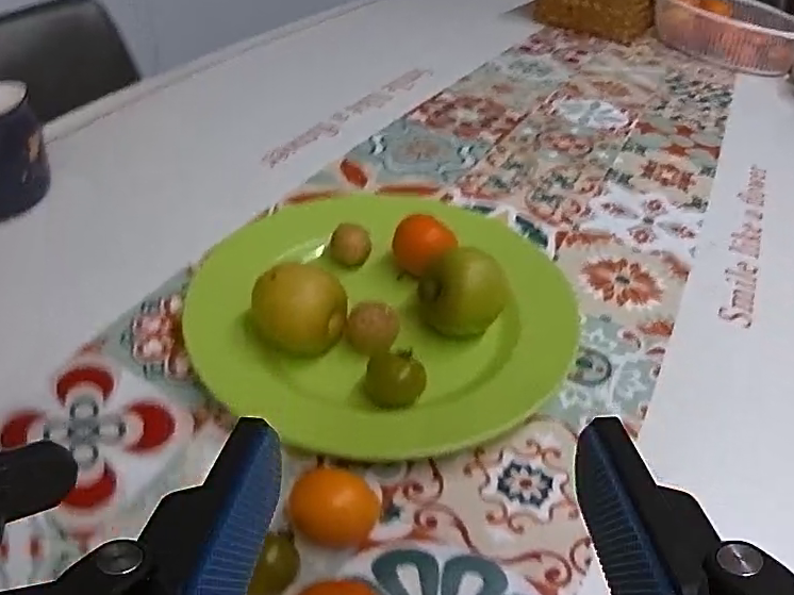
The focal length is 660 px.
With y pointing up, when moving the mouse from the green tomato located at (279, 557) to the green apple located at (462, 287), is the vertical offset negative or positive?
positive
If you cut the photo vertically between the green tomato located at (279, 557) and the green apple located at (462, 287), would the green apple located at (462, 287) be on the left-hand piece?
no
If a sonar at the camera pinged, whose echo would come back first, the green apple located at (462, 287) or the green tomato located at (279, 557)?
the green tomato
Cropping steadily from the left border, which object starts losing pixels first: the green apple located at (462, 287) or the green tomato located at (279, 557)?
the green tomato
